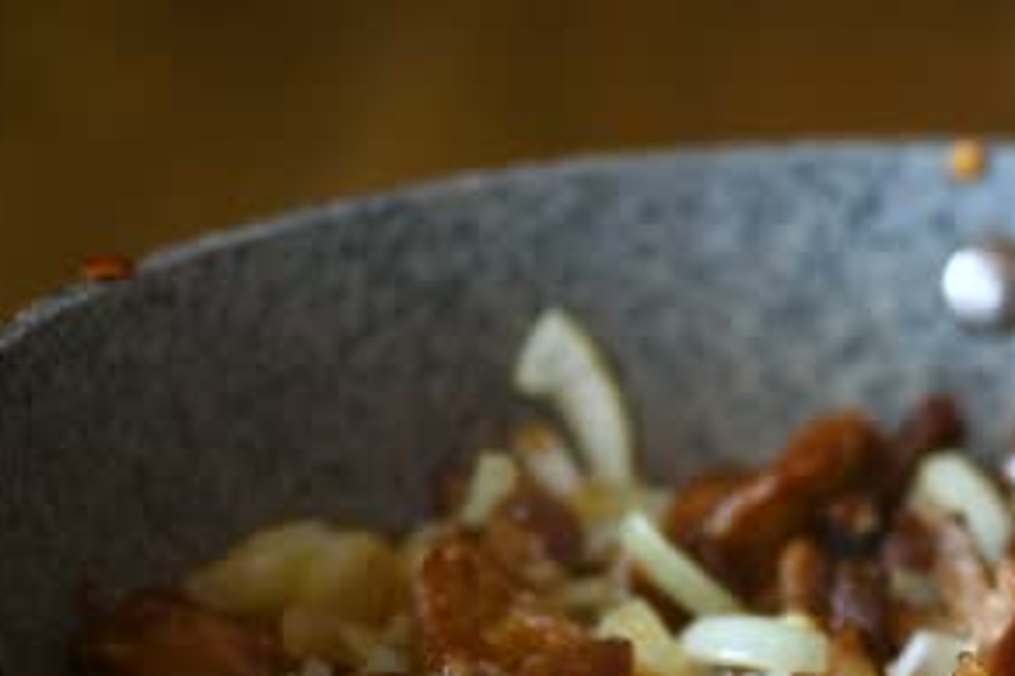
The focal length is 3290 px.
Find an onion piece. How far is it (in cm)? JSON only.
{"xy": [579, 390], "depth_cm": 51.0}
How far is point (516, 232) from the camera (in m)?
0.503
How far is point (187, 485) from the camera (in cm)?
45.7
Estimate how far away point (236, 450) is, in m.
0.467
